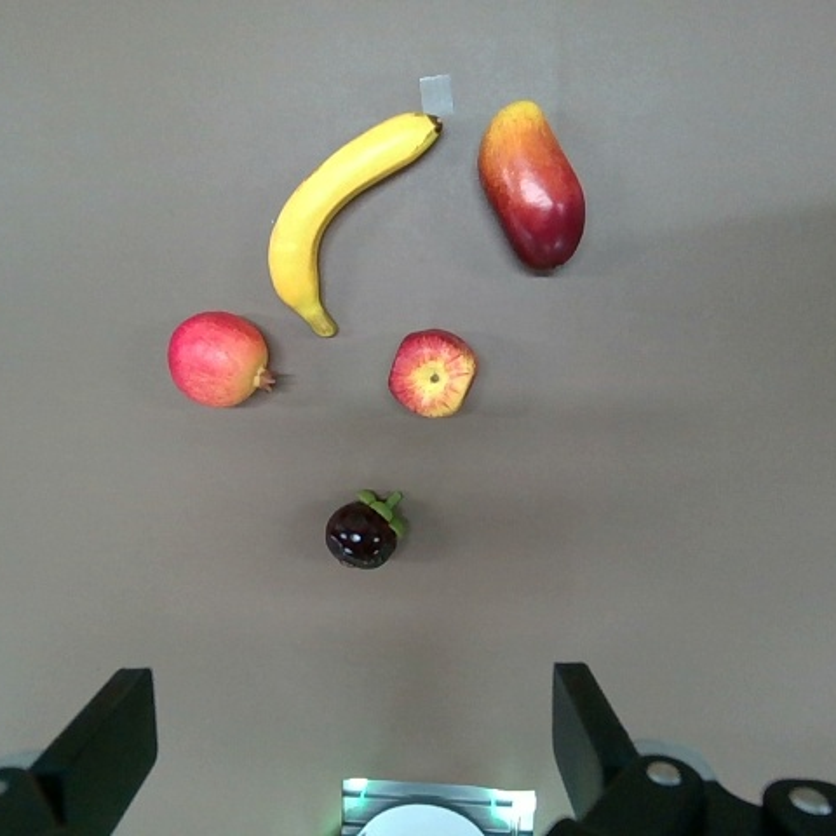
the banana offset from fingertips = 0 cm to the right, then 24 cm up, then 35 cm forward
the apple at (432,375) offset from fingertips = 3 cm to the right, then 7 cm up, then 35 cm forward
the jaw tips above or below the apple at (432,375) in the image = below
